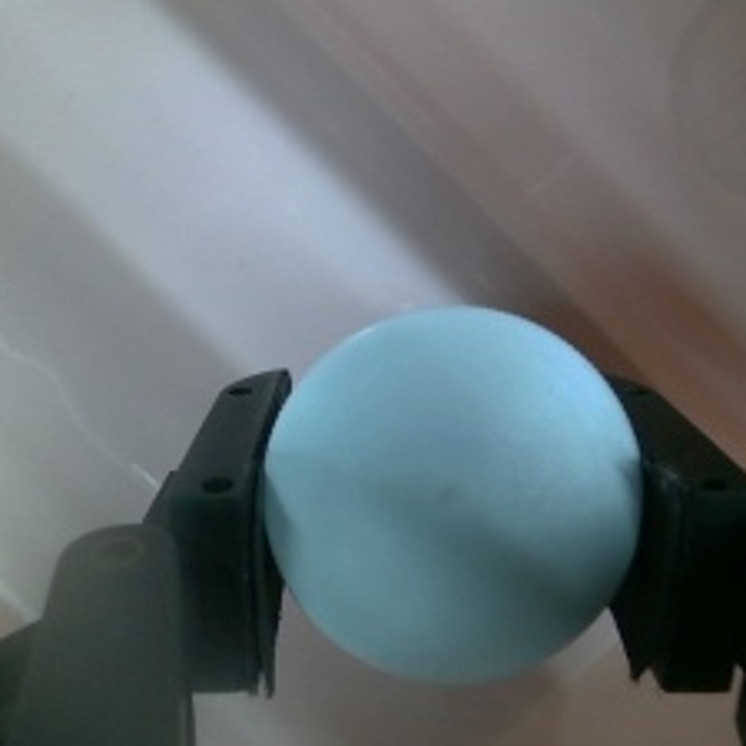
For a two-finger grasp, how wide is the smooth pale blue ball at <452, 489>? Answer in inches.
Something like 1.7 inches.

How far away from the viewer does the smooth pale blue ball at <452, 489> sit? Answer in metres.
I'd estimate 0.078 metres.

